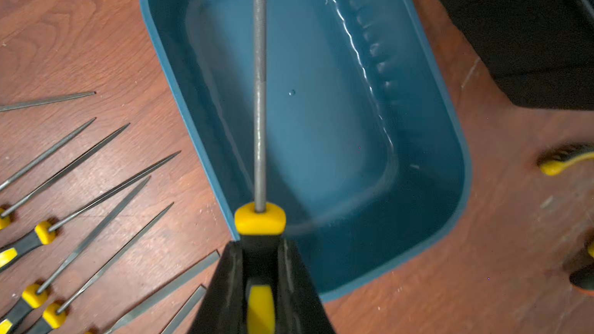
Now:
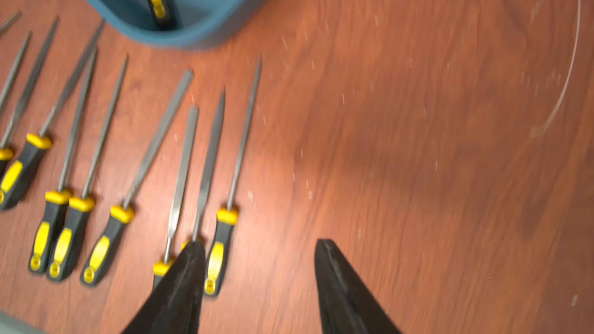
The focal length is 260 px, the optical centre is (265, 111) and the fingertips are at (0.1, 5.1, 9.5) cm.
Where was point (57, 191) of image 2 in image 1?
[37, 290]
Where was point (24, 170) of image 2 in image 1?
[16, 258]
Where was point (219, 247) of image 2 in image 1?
out of view
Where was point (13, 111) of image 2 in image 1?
[36, 186]
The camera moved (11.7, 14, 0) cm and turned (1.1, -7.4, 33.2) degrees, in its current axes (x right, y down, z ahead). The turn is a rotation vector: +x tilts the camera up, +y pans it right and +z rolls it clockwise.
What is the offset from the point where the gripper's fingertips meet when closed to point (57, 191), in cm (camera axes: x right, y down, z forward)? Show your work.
Same point in image 1: (37, 290)
Lens distortion: small
Without the rotation = (37, 290) rotated by (-1.1, 7.4, -33.2) degrees = (210, 366)
Shift in y = 366 - 191 = 175 px
Pixels from centre = 366 - 111 = 255 px
Depth = (focal length * move down - pixels from centre * move ahead) / shift = (260 * 14 - 255 * 0) / 175 = (3640 - 0) / 175 = 3640 / 175 = 20.8 cm
Right of the camera: about -16.7 cm
Down from the camera: about 6.0 cm
From the fingertips = (right, down, depth) - fingertips = (-16.7, 6.0, 20.8) - (0.1, 5.1, 9.5) = (-16.8, 0.9, 11.3) cm
Between the fingers? no
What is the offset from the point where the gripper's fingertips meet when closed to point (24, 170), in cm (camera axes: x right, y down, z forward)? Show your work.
Same point in image 1: (16, 258)
Lens distortion: small
Without the rotation = (16, 258) rotated by (-1.1, 7.4, -33.2) degrees = (178, 348)
Shift in y = 348 - 170 = 178 px
Pixels from centre = 348 - 111 = 237 px
Depth = (focal length * move down - pixels from centre * move ahead) / shift = (260 * 14 - 237 * 0) / 178 = (3640 - 0) / 178 = 3640 / 178 = 20.4 cm
Right of the camera: about -19.0 cm
Down from the camera: about 4.3 cm
From the fingertips = (right, down, depth) - fingertips = (-19.0, 4.3, 20.4) - (0.1, 5.1, 9.5) = (-19.1, -0.8, 10.9) cm
Between the fingers? no
